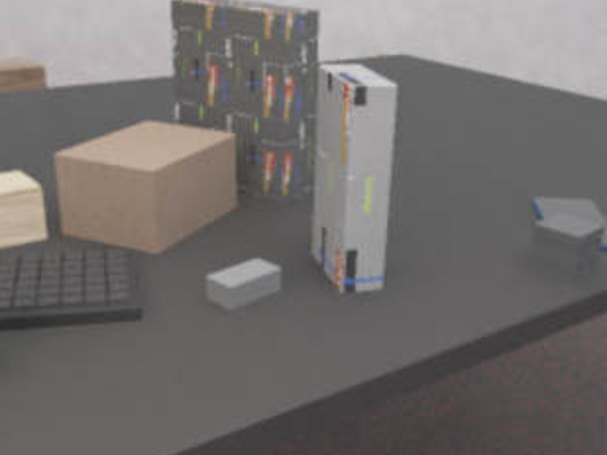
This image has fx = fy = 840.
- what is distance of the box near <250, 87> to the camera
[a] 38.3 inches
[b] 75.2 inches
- [a] 38.3 inches
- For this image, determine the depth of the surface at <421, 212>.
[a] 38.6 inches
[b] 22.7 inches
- [a] 38.6 inches
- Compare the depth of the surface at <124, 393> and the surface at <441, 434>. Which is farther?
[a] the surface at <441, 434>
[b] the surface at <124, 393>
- [a] the surface at <441, 434>
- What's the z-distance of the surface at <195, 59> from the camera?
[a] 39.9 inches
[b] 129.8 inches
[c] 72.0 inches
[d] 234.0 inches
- [a] 39.9 inches
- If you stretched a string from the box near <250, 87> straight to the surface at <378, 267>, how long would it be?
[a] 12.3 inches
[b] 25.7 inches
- [a] 12.3 inches
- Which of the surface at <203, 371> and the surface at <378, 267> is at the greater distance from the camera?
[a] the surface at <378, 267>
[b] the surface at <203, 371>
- [a] the surface at <378, 267>
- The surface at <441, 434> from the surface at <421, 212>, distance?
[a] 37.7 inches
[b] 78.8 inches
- [a] 37.7 inches
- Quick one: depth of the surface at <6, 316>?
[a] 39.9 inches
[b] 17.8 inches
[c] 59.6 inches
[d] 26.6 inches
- [d] 26.6 inches
